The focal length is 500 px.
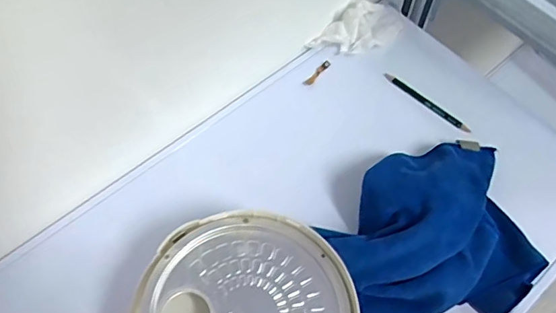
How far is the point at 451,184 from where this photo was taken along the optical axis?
1.697ft

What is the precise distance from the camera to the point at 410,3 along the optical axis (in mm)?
749

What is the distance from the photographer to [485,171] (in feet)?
1.877

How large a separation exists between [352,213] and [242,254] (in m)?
0.141

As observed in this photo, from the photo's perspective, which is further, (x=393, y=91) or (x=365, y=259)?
(x=393, y=91)

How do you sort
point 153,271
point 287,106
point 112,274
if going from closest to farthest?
1. point 153,271
2. point 112,274
3. point 287,106

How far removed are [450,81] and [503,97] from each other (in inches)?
3.29

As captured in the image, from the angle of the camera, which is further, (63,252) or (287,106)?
(287,106)

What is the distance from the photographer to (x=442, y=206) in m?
0.486

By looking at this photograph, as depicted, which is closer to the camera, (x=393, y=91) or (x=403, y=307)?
(x=403, y=307)

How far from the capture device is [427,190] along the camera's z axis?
498 mm

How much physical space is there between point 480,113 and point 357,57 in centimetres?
20.8

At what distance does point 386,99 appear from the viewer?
0.647m

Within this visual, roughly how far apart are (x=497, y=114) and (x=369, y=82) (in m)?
0.196

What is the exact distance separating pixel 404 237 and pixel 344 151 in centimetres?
16.2

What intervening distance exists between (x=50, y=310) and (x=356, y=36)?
0.494 m

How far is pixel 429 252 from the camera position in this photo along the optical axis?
478mm

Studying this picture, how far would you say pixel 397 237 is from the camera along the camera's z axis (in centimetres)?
48.3

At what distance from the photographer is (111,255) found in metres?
0.543

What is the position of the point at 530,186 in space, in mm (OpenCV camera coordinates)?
(372, 44, 721)

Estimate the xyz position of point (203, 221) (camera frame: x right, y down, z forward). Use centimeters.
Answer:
(-7.3, 6.5, 49.2)

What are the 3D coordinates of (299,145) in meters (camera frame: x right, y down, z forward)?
(0.027, -0.013, 0.603)

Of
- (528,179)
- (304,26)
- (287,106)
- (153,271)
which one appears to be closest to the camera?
(153,271)
